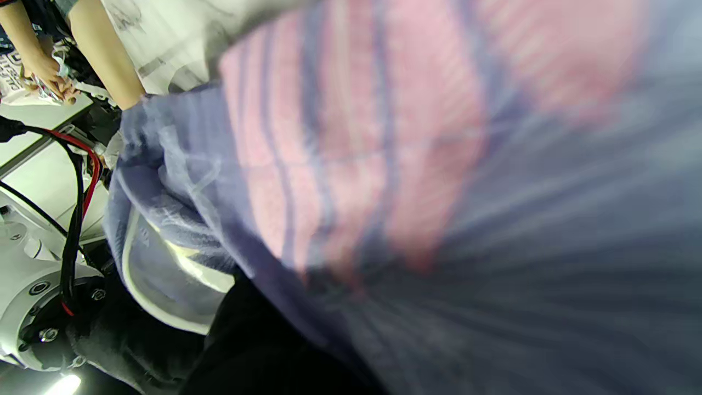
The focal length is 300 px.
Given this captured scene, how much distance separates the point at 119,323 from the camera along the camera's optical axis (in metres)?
0.18

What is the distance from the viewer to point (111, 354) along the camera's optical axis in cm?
18.4

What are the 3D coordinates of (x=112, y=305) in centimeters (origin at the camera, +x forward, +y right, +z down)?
(19.3, -15.1, 6.3)

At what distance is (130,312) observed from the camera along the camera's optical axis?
188 millimetres

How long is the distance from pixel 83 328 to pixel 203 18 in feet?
0.69

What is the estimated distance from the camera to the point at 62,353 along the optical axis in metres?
0.20

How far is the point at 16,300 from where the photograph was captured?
7.95 inches

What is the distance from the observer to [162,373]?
17.4 cm

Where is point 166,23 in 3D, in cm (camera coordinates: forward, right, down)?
(17.4, -10.4, -10.9)

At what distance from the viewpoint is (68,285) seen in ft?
0.67

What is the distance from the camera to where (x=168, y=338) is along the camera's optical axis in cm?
17.9

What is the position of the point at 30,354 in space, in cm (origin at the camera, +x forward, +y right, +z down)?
(19.5, -21.0, 9.7)

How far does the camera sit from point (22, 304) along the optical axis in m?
0.20
